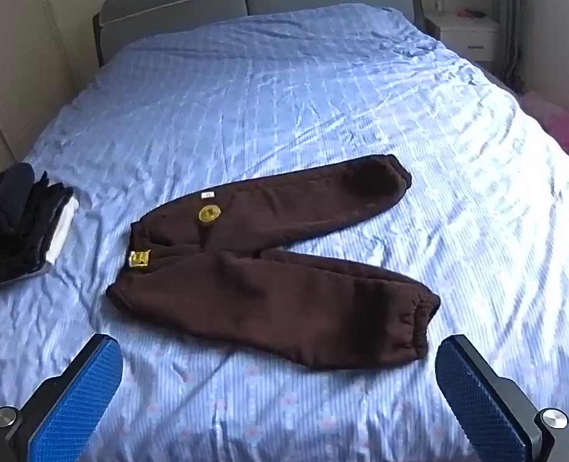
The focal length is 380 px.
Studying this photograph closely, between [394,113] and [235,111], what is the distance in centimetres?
43.7

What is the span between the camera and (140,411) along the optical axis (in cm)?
46.4

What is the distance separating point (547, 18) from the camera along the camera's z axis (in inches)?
54.03

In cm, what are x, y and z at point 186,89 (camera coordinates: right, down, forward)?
(-33.6, -48.6, 120.6)

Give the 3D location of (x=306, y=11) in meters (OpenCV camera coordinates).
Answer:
(0.110, -1.052, 1.591)

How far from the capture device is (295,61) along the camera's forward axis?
1.26 metres

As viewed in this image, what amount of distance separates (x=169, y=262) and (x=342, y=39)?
3.856 ft

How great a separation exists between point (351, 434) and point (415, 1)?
206.9cm

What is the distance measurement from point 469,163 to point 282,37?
1.06 m

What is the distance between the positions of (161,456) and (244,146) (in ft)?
2.24

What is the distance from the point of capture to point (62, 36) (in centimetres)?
208.6

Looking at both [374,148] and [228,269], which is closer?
[228,269]

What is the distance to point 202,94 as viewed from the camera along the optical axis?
1.16 m

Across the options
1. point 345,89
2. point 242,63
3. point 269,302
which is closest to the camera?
point 269,302

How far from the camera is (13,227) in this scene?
2.102 ft

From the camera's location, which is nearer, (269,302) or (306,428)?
(306,428)

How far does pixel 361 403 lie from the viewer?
44.6cm

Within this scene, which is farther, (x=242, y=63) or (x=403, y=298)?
(x=242, y=63)

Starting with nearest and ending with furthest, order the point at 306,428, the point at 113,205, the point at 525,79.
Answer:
the point at 306,428 → the point at 113,205 → the point at 525,79

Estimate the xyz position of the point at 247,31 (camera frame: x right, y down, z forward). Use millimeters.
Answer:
(-164, -900, 1533)

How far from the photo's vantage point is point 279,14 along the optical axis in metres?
1.62

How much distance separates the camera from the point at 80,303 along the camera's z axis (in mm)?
606

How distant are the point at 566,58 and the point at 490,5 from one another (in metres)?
0.84
